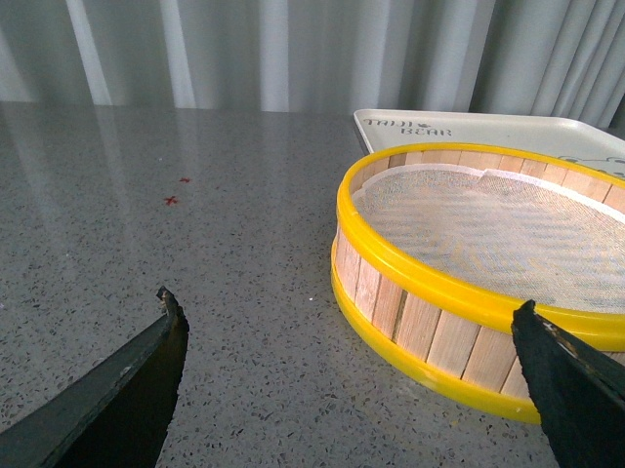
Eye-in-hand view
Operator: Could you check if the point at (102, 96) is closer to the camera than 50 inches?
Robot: yes
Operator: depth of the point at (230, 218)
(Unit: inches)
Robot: 13.5 inches
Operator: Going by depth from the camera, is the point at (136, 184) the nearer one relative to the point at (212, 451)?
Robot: no
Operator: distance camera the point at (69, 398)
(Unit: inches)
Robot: 2.6 inches
